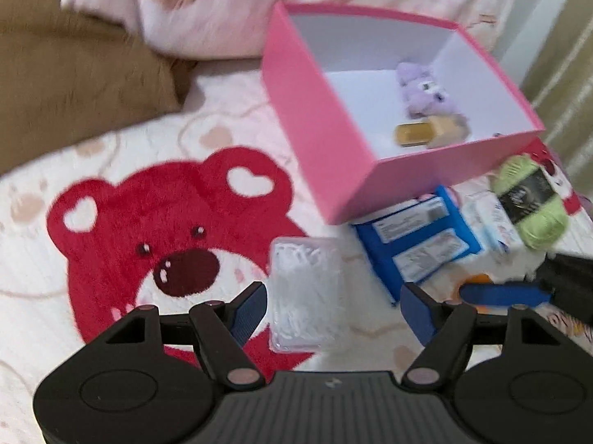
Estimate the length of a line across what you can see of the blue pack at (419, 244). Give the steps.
Actual span ≈ 6.8 cm
Edges: (398, 210), (435, 271)
Span in the image = sqrt((435 - 398)^2 + (271 - 210)^2) = 71 px
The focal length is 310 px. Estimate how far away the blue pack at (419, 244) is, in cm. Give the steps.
Depth = focal length * actual span / span in the image = 310 * 6.8 / 71 = 29.7 cm
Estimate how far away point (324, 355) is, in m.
0.22
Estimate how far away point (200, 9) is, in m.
0.22
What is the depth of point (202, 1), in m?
0.21
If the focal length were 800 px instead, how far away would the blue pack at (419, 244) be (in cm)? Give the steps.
Depth = focal length * actual span / span in the image = 800 * 6.8 / 71 = 76.6 cm
